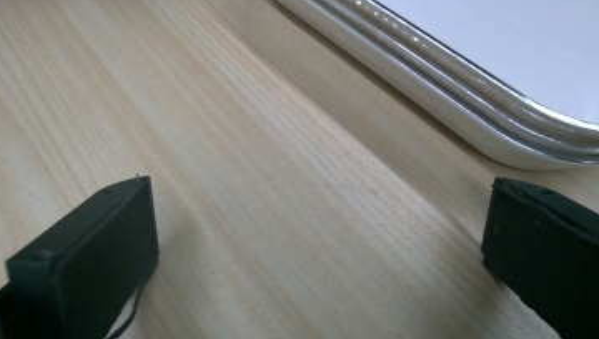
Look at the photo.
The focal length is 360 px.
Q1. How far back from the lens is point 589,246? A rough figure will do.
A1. 61 mm

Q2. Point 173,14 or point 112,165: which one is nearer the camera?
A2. point 112,165

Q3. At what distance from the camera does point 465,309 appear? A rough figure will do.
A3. 92 mm

